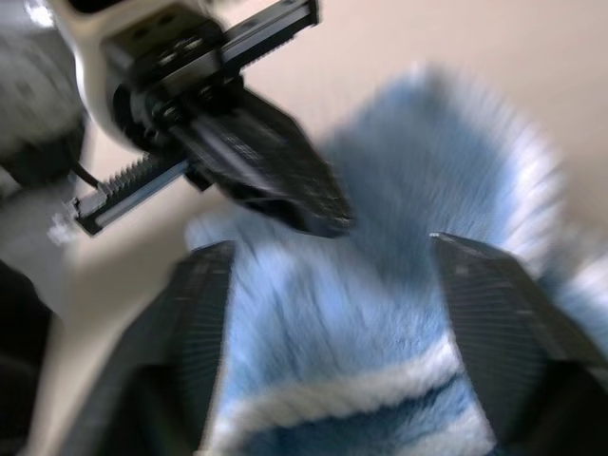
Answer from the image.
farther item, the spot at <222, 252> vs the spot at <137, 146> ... the spot at <137, 146>
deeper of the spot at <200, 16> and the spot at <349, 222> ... the spot at <200, 16>
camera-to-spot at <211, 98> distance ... 12.6 centimetres
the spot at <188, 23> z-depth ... 12.1 centimetres
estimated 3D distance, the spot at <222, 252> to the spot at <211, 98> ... 6.1 centimetres
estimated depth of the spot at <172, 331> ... 6.4 centimetres
